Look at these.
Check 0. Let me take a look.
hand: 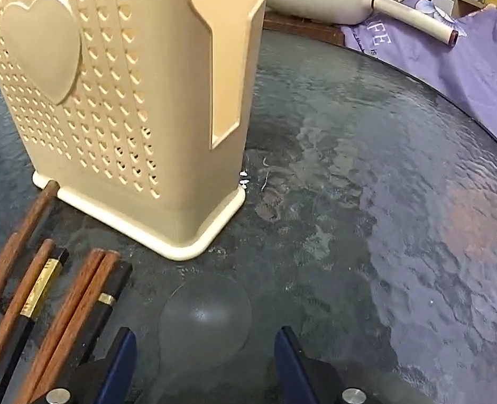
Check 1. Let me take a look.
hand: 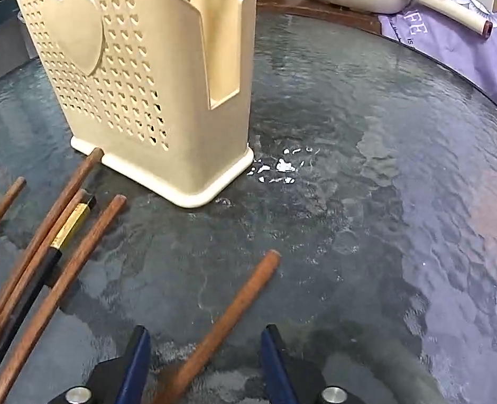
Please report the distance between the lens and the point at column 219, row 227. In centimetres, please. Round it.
17cm.
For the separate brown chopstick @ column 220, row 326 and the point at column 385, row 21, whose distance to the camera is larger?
The point at column 385, row 21.
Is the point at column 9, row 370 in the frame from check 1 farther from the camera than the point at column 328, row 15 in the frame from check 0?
No.
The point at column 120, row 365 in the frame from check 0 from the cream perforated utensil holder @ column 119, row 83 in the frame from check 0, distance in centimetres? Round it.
9cm.
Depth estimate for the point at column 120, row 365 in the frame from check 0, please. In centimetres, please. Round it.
9cm.
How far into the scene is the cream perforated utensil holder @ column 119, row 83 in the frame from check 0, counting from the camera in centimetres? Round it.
10cm.
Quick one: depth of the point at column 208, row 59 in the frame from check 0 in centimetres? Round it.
10cm.
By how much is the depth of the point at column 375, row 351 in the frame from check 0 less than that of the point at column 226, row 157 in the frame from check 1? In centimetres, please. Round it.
6cm.
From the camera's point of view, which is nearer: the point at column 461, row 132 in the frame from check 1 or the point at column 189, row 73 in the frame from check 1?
The point at column 189, row 73 in the frame from check 1.
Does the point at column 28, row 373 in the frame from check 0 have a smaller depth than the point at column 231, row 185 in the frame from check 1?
Yes.
